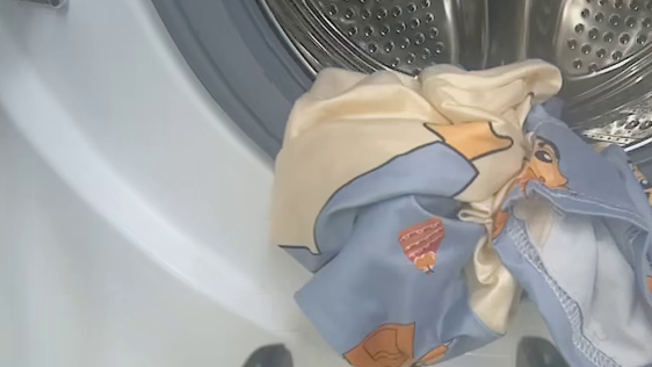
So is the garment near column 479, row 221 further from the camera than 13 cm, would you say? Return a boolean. True
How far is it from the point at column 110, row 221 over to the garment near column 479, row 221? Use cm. 19.8 cm
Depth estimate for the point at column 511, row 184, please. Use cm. It's about 24.5 cm away.
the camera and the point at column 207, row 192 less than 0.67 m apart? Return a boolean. True
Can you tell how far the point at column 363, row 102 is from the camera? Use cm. It's roughly 26.1 cm from the lens.
